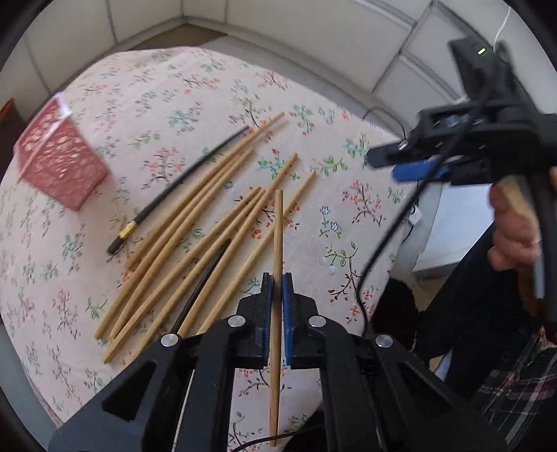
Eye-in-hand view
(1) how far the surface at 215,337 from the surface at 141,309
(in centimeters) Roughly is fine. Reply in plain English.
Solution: As the crow flies, the surface at 215,337 to the surface at 141,309 is 13 centimeters.
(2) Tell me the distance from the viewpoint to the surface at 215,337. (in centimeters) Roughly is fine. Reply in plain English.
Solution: Relative to the camera, the surface at 215,337 sits at a depth of 6 centimeters.
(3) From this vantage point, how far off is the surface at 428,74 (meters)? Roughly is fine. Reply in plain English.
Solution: Looking through the camera, the surface at 428,74 is about 0.38 meters away.
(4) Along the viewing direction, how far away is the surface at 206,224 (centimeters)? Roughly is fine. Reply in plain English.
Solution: Along the camera's viewing axis, the surface at 206,224 is 18 centimeters out.
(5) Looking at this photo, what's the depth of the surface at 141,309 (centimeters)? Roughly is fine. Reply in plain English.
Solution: From the viewpoint of this photo, the surface at 141,309 is 15 centimeters away.
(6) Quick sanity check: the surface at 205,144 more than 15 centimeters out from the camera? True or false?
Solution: true
